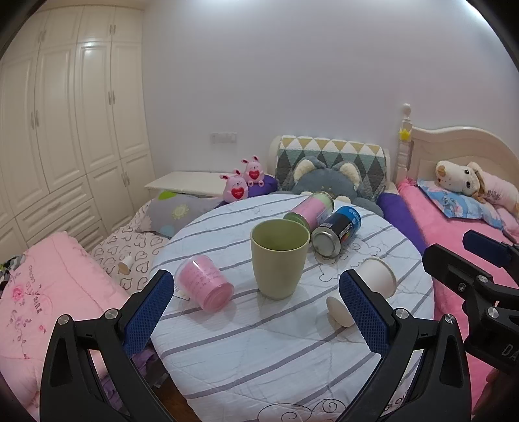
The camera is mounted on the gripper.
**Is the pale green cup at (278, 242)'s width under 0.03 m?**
No.

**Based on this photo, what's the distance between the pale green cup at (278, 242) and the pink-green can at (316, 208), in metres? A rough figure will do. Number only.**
0.15

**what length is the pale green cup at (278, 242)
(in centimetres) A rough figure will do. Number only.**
12

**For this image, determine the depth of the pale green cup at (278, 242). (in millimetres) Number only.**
300

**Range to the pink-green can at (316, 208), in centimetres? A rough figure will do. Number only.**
40

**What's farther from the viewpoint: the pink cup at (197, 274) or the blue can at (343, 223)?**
blue can

